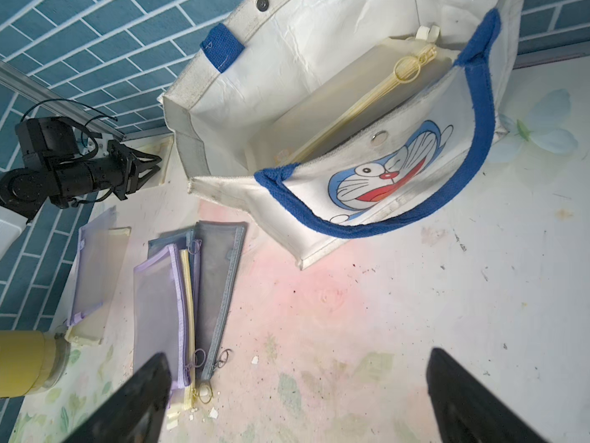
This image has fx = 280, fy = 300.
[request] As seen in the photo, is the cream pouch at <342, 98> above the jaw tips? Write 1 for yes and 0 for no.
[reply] 1
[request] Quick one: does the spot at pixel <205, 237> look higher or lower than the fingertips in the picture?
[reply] higher
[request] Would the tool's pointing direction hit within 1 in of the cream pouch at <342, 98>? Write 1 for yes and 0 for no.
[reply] 0
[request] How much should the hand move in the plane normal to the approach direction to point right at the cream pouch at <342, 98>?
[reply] 2.3 in right; 1.6 in up
